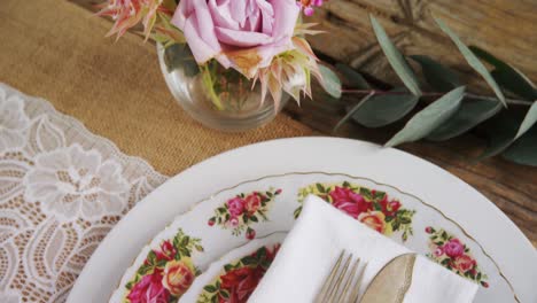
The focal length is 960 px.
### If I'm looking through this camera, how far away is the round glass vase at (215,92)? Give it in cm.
about 74.8 cm

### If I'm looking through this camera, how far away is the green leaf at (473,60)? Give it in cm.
about 73.9 cm

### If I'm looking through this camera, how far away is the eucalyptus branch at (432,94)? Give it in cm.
about 77.6 cm

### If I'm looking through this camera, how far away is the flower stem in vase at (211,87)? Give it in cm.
about 72.3 cm

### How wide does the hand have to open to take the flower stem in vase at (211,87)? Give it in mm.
about 5 mm

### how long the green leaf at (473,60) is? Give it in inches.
about 3.3 in

